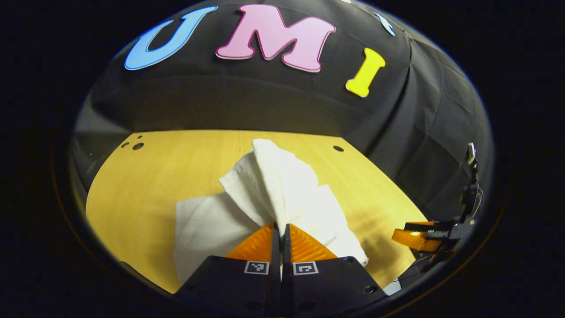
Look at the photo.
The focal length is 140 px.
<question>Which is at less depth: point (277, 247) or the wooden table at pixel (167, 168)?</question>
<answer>Going with point (277, 247).</answer>
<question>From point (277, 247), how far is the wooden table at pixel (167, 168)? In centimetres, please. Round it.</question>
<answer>Around 37 centimetres, point to point.</answer>
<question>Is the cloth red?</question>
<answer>No, it's white.</answer>
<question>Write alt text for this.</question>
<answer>A gripper with orange fingers pinches a white cloth above a wooden tabletop.</answer>
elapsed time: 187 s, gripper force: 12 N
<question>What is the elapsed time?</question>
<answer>The elapsed time is 187 s.</answer>
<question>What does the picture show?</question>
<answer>A fisheye view of a gripper with orange fingers holding white cloth over a wooden table, with colourful letters on a black backdrop and another orange-fingered gripper at the right.</answer>
